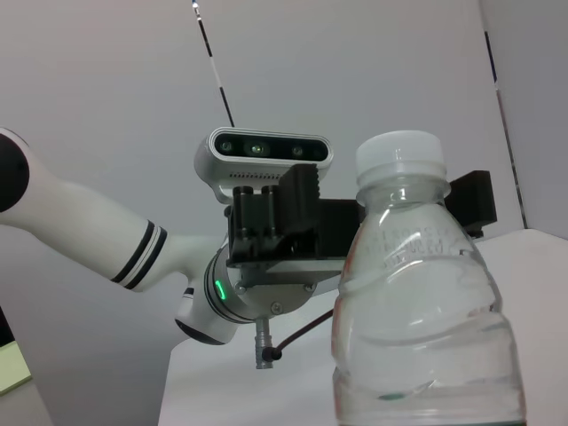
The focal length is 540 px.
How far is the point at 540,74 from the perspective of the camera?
28.90 inches

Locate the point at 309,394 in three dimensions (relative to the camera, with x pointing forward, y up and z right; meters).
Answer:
(0.595, -0.199, 0.021)

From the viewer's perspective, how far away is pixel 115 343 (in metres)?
0.864

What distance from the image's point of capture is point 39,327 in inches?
33.20

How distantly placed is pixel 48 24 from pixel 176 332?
49.4cm

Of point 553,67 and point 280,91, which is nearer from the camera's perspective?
point 553,67

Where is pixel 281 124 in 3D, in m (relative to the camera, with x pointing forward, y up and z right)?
(0.825, 0.138, -0.012)

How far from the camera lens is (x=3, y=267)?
0.817 meters

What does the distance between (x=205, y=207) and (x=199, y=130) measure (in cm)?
11.9

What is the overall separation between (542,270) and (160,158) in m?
0.563

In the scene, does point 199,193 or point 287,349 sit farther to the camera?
point 199,193

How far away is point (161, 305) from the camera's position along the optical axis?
2.819ft

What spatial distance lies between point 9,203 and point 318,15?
0.554 m

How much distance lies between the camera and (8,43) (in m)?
0.752

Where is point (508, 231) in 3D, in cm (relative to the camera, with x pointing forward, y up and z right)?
(89.6, -2.8, 36.1)

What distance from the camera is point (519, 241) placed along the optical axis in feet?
2.767

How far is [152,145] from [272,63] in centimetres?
21.8

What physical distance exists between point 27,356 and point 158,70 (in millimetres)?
488

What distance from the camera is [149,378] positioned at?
0.883 meters

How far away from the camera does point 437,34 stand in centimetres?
82.2
